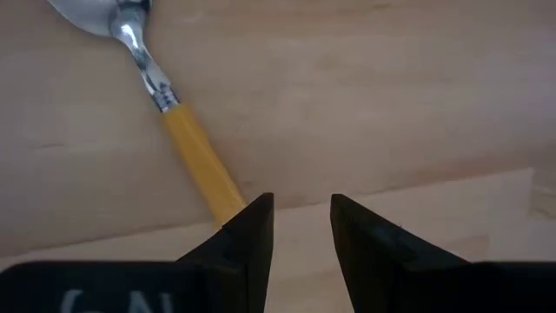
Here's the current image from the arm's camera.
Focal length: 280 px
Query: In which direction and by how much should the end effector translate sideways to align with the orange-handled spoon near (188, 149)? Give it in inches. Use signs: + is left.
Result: +2.2
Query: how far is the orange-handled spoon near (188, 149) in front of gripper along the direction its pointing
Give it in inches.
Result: 1.6
